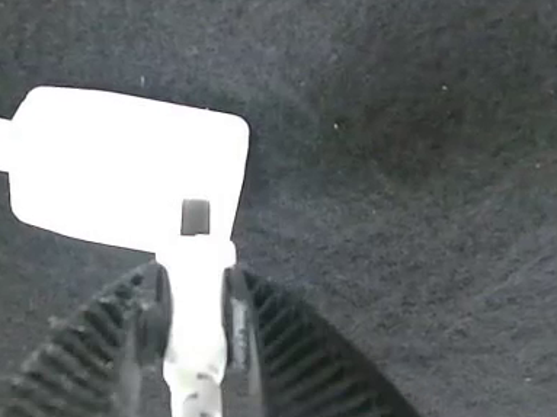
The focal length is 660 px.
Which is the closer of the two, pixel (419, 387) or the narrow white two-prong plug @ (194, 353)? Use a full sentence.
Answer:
Between pixel (419, 387) and the narrow white two-prong plug @ (194, 353), the one more in the foreground is the narrow white two-prong plug @ (194, 353).
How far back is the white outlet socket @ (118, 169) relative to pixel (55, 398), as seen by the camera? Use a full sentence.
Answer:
The depth of the white outlet socket @ (118, 169) minus the depth of pixel (55, 398) comes out to 48 millimetres.
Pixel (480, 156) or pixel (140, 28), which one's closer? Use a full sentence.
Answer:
Measured from the camera, the closer of pixel (140, 28) and pixel (480, 156) is pixel (140, 28).
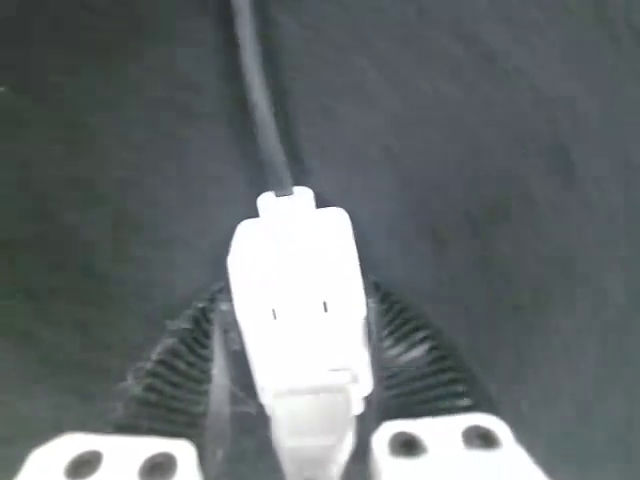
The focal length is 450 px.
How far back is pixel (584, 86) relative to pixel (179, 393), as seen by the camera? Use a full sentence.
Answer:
The depth of pixel (584, 86) minus the depth of pixel (179, 393) comes out to 22 millimetres.
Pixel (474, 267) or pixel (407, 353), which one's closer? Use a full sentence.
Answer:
Measured from the camera, the closer of pixel (407, 353) and pixel (474, 267) is pixel (407, 353).
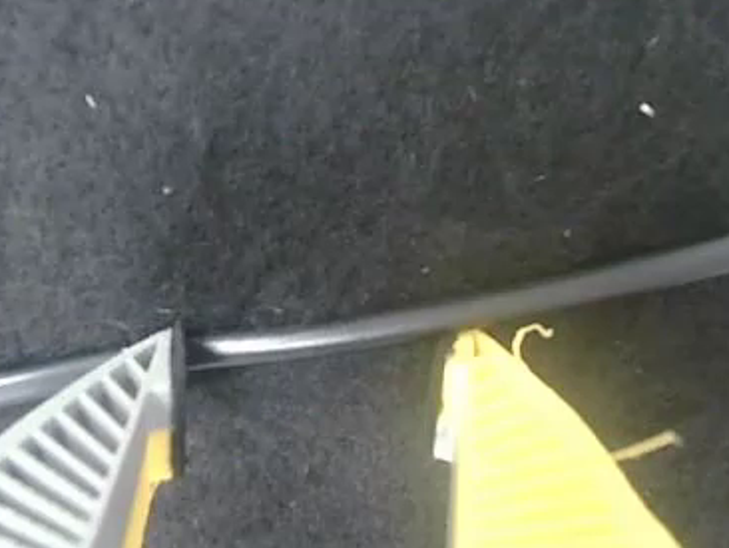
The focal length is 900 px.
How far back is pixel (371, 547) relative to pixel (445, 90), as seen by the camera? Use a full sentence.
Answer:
The depth of pixel (371, 547) minus the depth of pixel (445, 90) comes out to 25 millimetres.
